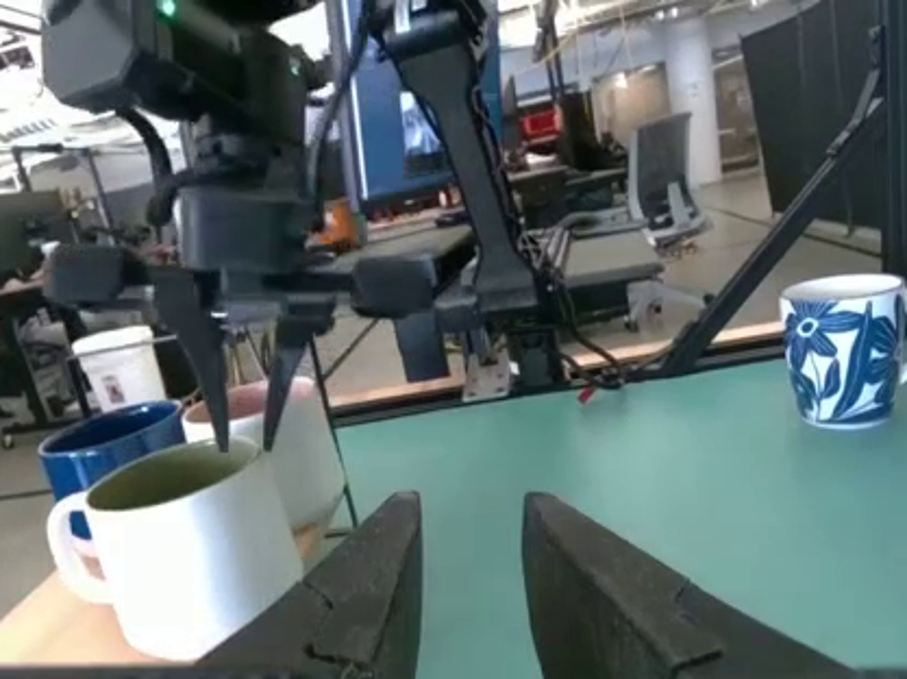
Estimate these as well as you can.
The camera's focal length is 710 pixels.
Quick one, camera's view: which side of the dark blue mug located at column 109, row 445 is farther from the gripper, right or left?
Left.
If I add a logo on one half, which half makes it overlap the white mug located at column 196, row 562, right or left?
Left.
